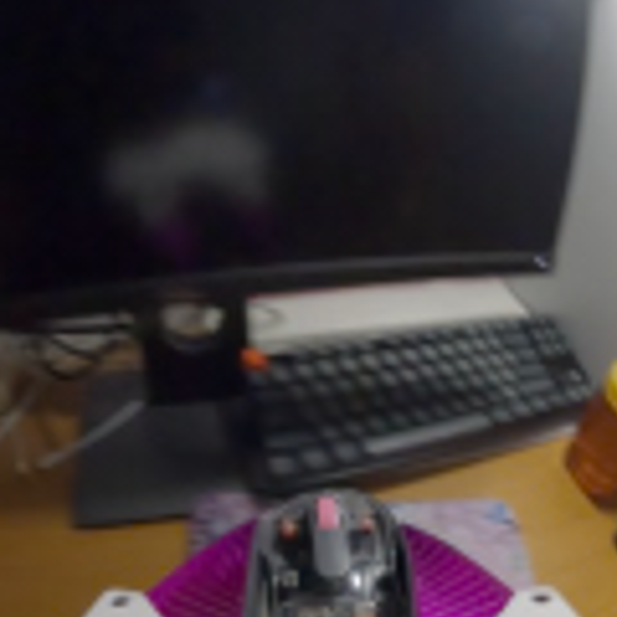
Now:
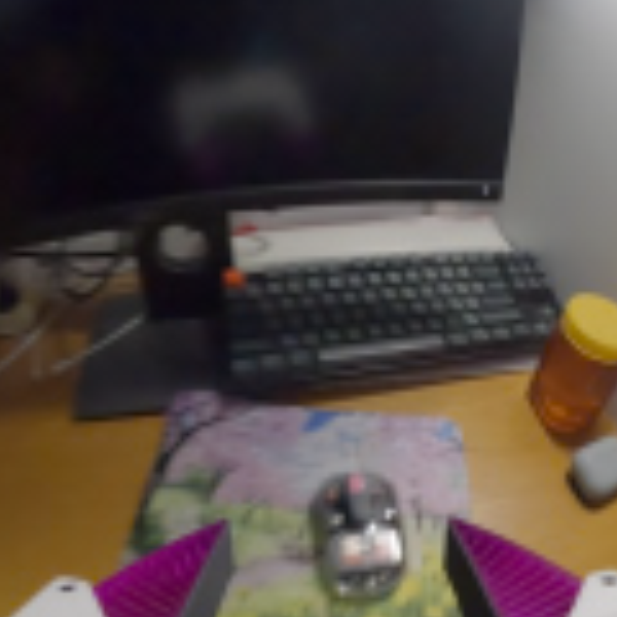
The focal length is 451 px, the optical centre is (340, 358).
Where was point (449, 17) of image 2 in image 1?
[521, 73]
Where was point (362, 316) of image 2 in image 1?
[404, 398]
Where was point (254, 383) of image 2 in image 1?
[293, 481]
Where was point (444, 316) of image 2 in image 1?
[484, 391]
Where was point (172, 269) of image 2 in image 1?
[179, 347]
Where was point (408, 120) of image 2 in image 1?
[476, 186]
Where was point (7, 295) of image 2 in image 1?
out of view
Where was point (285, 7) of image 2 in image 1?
[359, 42]
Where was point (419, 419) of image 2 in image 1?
[469, 503]
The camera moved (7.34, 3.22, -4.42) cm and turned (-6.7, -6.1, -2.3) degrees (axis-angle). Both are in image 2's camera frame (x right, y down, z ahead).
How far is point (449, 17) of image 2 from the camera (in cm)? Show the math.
Match in image 1: (521, 73)
Lens distortion: too large to triangulate
Estimated depth ≈ 24.1 cm
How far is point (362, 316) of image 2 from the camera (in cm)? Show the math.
Match in image 1: (404, 398)
Lens distortion: small
With the camera's turn undone = (404, 398) rotated by (6.7, 6.1, 2.3) degrees = (453, 349)
Disparity in x = 453 − 362 = 91 px
Pixels from centre = 453 − 340 = 113 px
Depth = (focal length × move right − pixels from centre × move ahead) ÷ disparity = (451 × 7.34 − 113 × (-4.42)) ÷ 91 = (3310.34 − (-499.46)) ÷ 91 = 3809.8 ÷ 91 = 41.9 cm
